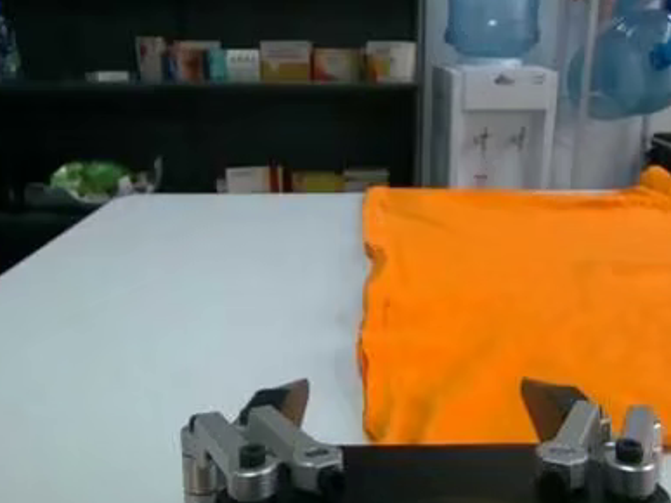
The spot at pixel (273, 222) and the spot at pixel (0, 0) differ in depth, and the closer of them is the spot at pixel (273, 222).
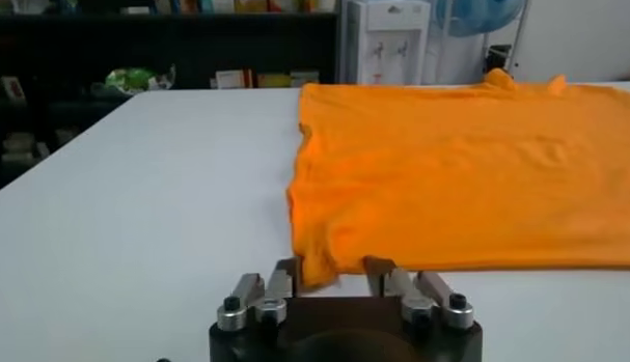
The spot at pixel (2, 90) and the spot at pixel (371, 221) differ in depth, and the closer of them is the spot at pixel (371, 221).
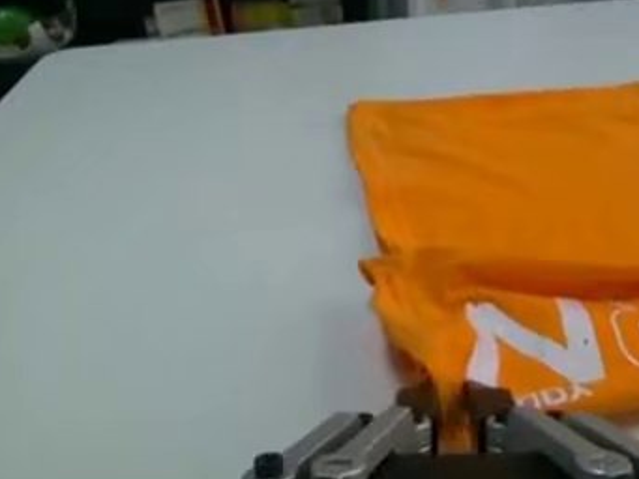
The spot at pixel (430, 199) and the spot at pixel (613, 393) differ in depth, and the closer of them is the spot at pixel (613, 393).
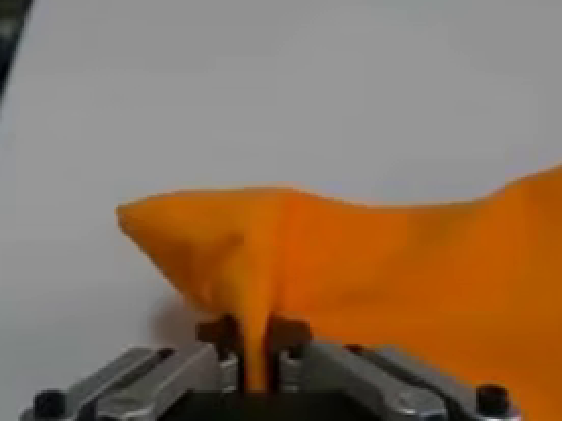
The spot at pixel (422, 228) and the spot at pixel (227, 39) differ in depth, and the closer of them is the spot at pixel (422, 228).
